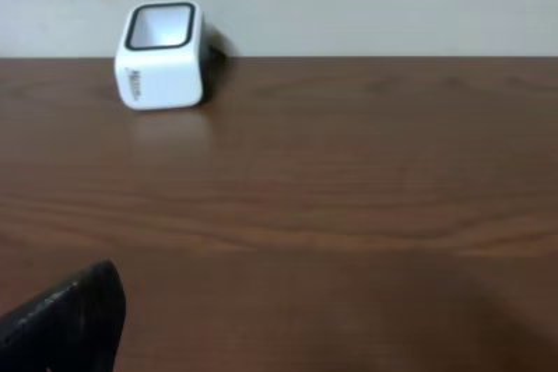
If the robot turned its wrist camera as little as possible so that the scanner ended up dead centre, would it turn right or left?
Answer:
Left.
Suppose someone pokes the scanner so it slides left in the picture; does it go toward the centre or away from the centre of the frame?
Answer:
Away from the centre.
